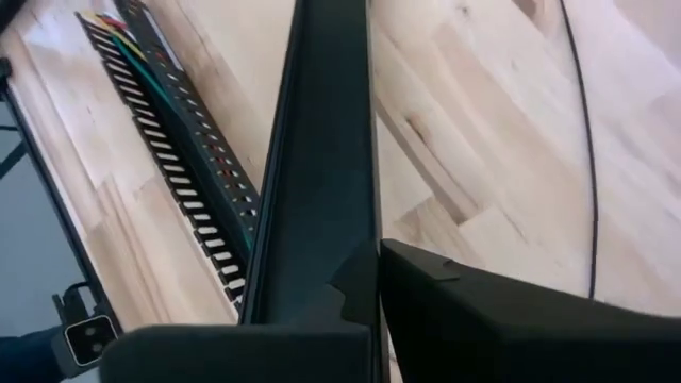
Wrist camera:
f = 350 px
Q1. what is distance of the point at (646, 167) to the camera
(a) 0.23 meters
(b) 0.42 meters
A1. a

Q2. what is distance of the point at (185, 222) to the camera
(a) 0.36 meters
(b) 0.71 meters
A2. a

Q3. what is distance of the point at (53, 66) to the camera
(a) 0.20 meters
(b) 0.04 meters
(c) 0.09 meters
(d) 0.42 meters
A3. d

Q4. what is distance of the point at (626, 188) to the camera
(a) 0.12 meters
(b) 0.06 meters
(c) 0.23 meters
A4. c

Q5. what is distance of the point at (73, 223) to the camera
(a) 0.22 meters
(b) 0.41 meters
A5. b

Q6. what is distance of the point at (339, 312) to the camera
(a) 0.01 meters
(b) 0.06 meters
(c) 0.03 meters
A6. b

Q7. distance from camera to the point at (651, 81)?
(a) 0.23 meters
(b) 0.49 meters
A7. a

